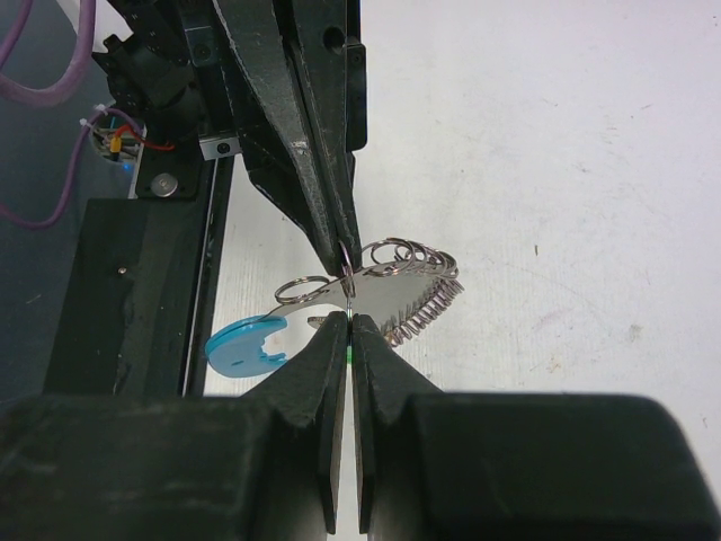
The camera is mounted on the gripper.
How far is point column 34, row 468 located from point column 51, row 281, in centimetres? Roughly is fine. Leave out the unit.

53

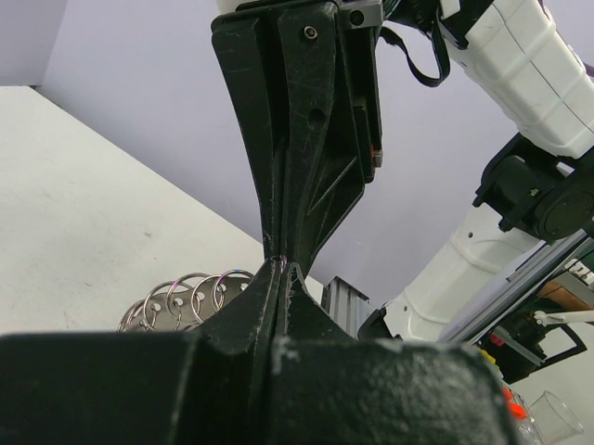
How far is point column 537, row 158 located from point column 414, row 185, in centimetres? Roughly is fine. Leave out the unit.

35

